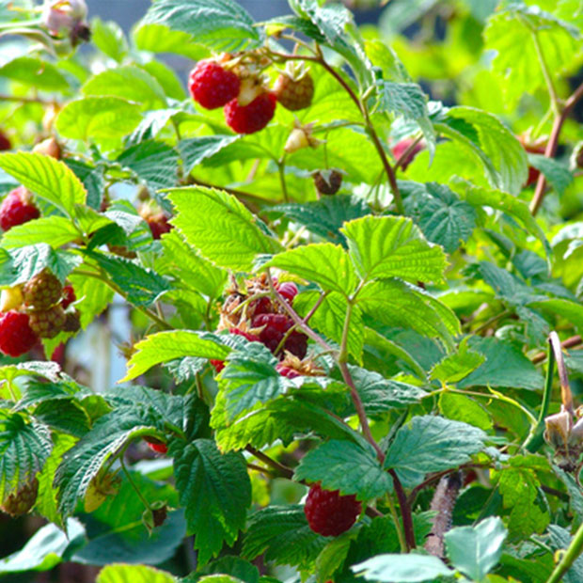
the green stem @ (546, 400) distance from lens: 438 mm.
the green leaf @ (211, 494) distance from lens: 488 mm.
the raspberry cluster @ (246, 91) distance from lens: 568 mm.
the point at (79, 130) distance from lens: 631 mm.
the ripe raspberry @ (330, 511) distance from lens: 462 mm.
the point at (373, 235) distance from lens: 434 mm.
